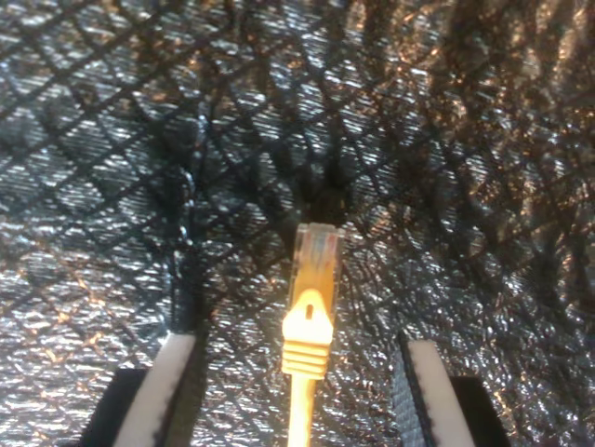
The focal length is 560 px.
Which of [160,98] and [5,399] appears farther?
[5,399]

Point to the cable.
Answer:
[311, 306]

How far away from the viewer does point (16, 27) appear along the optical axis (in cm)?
10.7

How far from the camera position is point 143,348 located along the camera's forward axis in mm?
143

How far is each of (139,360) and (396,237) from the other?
0.072 m

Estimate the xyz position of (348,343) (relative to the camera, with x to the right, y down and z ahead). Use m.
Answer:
(0.012, 0.033, 0.153)

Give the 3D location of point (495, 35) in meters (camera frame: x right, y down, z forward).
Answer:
(0.041, -0.040, 0.123)

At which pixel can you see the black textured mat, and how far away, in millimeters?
[112, 140], 120 millimeters

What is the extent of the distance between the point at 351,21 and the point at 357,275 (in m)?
0.062

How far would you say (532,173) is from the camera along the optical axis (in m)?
0.138

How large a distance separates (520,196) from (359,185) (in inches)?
1.60

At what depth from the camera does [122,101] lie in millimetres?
117

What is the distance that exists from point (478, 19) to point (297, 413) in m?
0.104

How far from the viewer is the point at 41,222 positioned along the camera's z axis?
12.5 centimetres

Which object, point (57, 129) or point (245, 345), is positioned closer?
point (57, 129)

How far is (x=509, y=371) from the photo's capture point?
165 millimetres

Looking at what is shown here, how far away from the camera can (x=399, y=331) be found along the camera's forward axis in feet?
0.505

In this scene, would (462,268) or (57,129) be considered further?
(462,268)

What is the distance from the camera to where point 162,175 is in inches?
4.93
